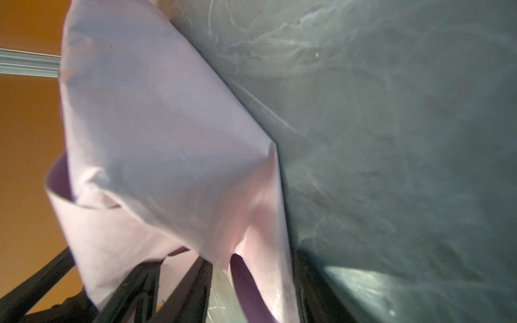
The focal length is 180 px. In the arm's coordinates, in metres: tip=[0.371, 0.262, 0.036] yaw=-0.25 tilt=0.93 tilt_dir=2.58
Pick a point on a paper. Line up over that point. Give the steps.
Paper: pixel (146, 122)
Going straight down, the gripper lands at: (271, 247)
Gap right in the picture ≈ -0.019 m
Gap up in the picture ≈ 0.066 m
Picture right, in the arm's axes = (cos(yaw), sin(yaw)) = (cos(-0.25), sin(-0.25)) = (0.969, -0.247)
Picture up, in the arm's axes = (-sin(yaw), cos(yaw)) = (0.247, 0.969)
Move = gap right * picture right + gap up * picture up = -0.019 * (0.969, -0.247) + 0.066 * (0.247, 0.969) = (-0.002, 0.069) m
Goal = tip + move = (0.371, 0.262) + (-0.002, 0.069) = (0.369, 0.331) m
Length of the move = sqrt((-0.002)^2 + 0.069^2) = 0.069 m
Lined up to begin with (within 0.02 m)? 0.069 >= 0.02, so no
